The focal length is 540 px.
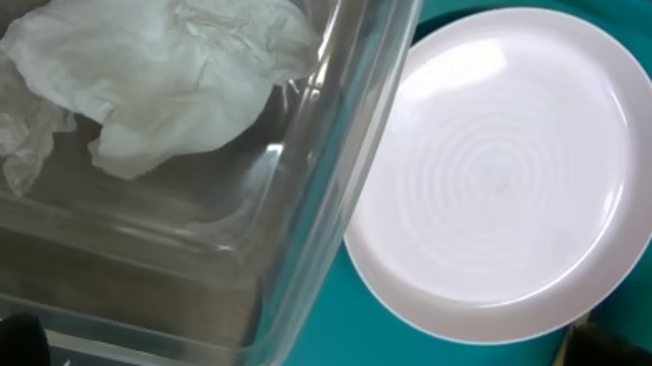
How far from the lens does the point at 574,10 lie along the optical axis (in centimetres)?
29.4

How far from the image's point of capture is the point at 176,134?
24.7cm

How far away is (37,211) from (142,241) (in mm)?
56

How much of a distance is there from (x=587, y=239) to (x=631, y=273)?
4.3 cm

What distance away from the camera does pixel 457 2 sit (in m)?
0.283

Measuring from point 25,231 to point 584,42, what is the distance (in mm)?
311

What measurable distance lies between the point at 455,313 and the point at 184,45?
0.212m

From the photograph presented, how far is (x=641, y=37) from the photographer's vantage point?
0.995 ft

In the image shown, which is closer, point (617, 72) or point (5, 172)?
point (5, 172)

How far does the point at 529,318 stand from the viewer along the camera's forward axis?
32.4 cm

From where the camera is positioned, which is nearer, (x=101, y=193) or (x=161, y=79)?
(x=161, y=79)

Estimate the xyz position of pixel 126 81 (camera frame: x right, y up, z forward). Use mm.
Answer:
(-90, 46, 240)

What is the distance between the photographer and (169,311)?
0.304 m

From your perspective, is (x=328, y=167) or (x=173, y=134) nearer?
(x=328, y=167)

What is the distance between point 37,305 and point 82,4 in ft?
0.540

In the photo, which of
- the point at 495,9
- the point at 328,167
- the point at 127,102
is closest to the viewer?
the point at 328,167

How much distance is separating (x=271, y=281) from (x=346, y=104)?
4.12 inches

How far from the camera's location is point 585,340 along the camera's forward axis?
9.2 centimetres

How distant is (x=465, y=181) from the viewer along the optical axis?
0.309 m

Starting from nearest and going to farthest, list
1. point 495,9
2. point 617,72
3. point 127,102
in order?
point 127,102 → point 495,9 → point 617,72

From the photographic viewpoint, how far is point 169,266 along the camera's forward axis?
0.298m

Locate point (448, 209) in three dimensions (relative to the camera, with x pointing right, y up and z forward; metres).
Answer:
(0.069, -0.015, 0.312)

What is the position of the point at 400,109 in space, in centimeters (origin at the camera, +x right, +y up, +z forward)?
(4.0, 4.0, 29.1)
